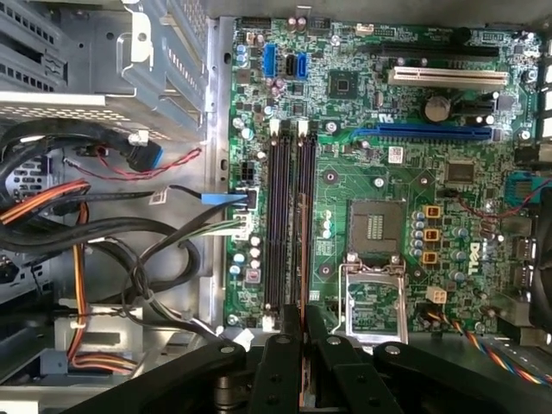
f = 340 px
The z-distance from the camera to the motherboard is 11 inches.
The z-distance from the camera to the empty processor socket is 11 inches.
